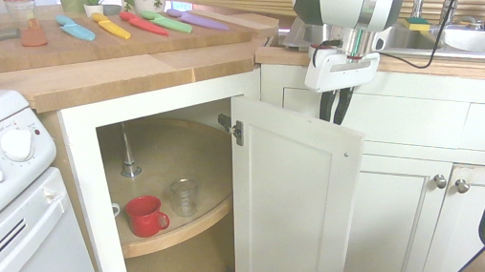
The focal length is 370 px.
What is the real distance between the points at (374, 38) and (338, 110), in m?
0.17
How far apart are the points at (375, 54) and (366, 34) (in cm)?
8.9
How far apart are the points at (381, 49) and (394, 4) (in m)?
0.19
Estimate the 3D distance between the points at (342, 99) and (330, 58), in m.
0.14
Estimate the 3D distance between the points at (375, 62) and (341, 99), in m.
0.11
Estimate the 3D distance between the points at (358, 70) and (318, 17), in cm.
20.0
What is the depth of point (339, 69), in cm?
72.6
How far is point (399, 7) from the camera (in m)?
0.59
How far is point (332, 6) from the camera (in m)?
0.59
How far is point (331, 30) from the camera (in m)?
0.72
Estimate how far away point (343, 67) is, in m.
0.73
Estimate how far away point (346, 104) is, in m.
0.81
